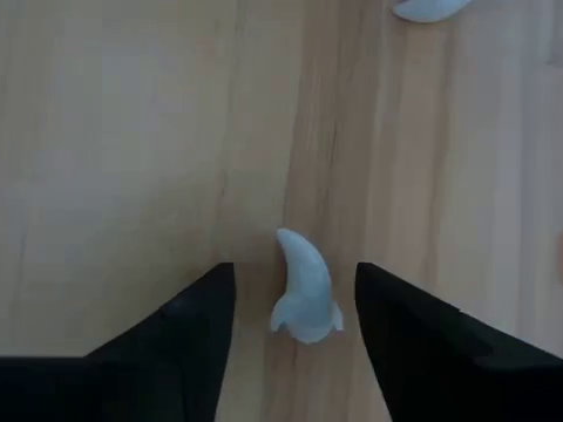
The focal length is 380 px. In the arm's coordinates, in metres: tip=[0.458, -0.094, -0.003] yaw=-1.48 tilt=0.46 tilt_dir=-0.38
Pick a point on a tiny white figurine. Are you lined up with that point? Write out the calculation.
Tiny white figurine: pixel (305, 311)
Where the gripper would land: (293, 277)
Gap right in the picture ≈ 0.001 m
Gap up in the picture ≈ -0.008 m
Picture right, in the arm's axes = (cos(yaw), sin(yaw)) = (cos(-1.48), sin(-1.48)) = (0.091, -0.996)
Picture up, in the arm's axes = (-sin(yaw), cos(yaw)) = (0.996, 0.091)
Move = gap right × picture right + gap up × picture up = 0.001 × (0.091, -0.996) + (-0.008) × (0.996, 0.091) = (-0.008, -0.002) m
Goal = tip + move = (0.458, -0.094) + (-0.008, -0.002) = (0.450, -0.096) m
Length of the move = √((-0.008)² + (-0.002)²) = 0.008 m
Lined up (within 0.02 m)? 0.008 < 0.02, so yes
